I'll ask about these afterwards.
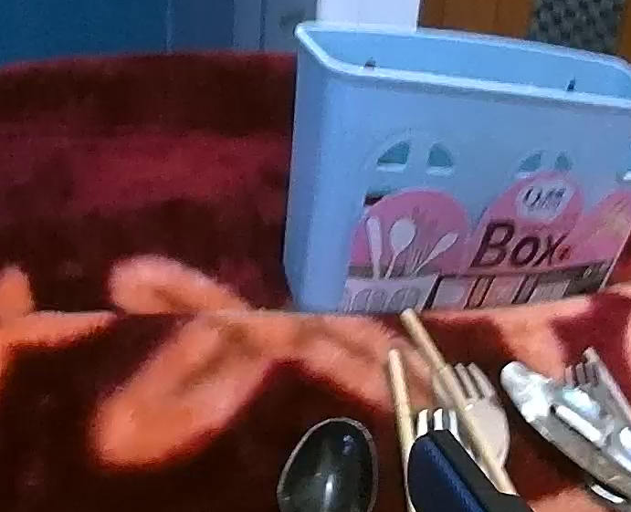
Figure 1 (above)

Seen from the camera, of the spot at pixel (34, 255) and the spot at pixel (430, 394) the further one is the spot at pixel (34, 255).
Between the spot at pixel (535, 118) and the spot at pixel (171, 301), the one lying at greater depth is the spot at pixel (171, 301).
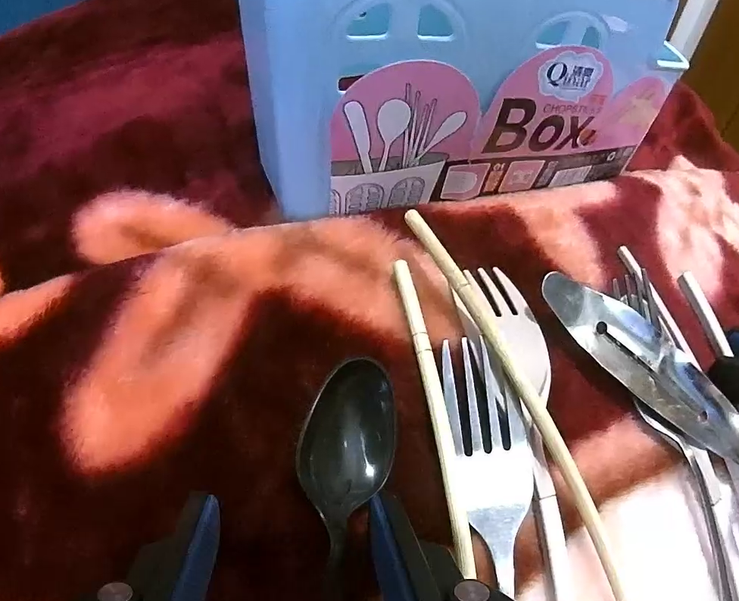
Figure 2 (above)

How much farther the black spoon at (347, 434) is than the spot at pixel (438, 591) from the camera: 42mm.
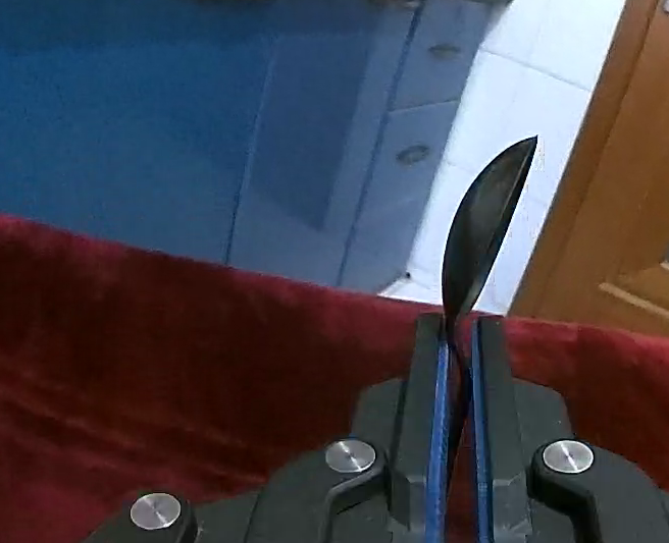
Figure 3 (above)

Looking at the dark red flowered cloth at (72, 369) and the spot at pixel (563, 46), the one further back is the spot at pixel (563, 46).
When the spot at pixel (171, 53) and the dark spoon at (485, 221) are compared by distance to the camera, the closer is the dark spoon at (485, 221).
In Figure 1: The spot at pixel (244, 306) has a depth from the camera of 264mm.
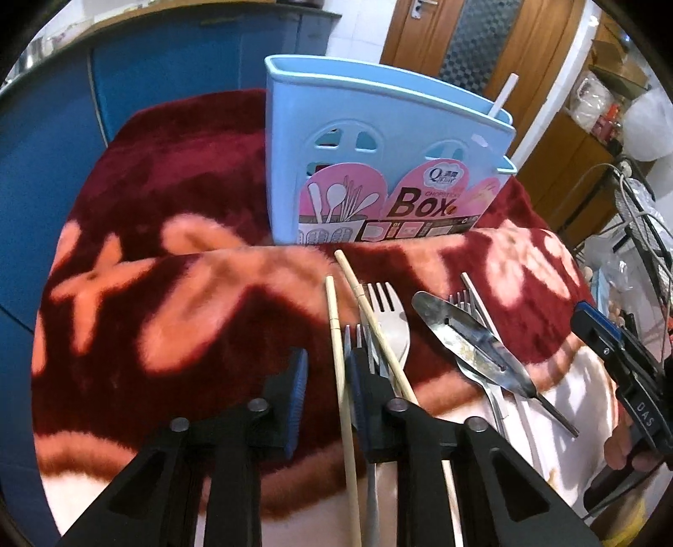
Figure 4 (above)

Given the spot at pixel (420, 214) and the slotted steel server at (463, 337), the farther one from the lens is the spot at pixel (420, 214).
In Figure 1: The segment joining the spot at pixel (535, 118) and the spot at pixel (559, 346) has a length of 105mm.
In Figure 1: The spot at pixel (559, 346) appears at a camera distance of 245mm.
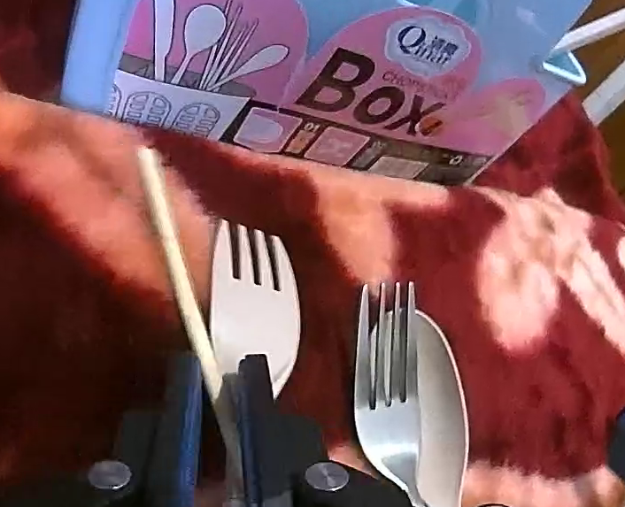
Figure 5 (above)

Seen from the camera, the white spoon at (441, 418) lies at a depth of 151mm.
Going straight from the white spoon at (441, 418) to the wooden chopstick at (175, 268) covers 86mm.
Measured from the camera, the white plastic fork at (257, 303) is 143mm away.
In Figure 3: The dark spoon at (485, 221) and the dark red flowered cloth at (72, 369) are 259mm apart.
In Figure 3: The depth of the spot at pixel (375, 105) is 1090mm.
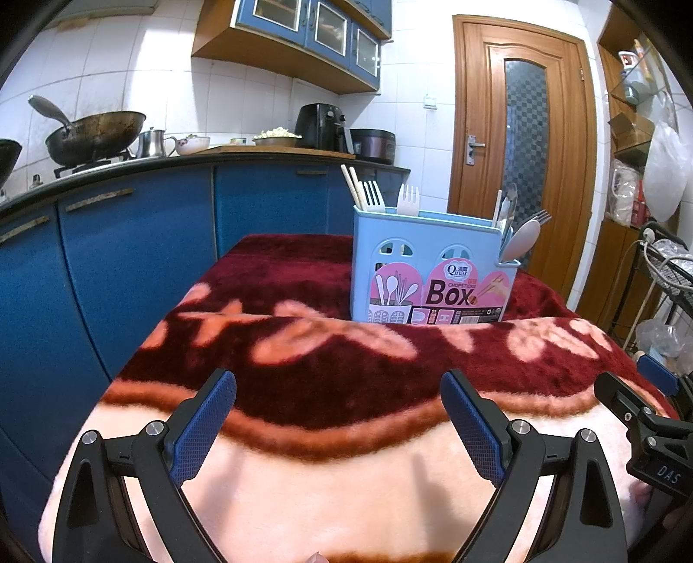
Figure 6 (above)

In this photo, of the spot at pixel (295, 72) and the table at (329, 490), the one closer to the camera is the table at (329, 490).
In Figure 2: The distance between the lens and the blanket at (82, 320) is 132mm.
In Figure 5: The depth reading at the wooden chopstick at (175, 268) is 139mm.
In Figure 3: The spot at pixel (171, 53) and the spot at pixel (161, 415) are 450mm apart.
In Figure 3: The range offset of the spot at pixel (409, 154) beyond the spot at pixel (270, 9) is 596mm.
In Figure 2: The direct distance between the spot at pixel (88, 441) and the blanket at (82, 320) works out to 41mm.
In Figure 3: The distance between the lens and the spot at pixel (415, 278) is 1688mm.
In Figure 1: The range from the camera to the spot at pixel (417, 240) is 230mm.
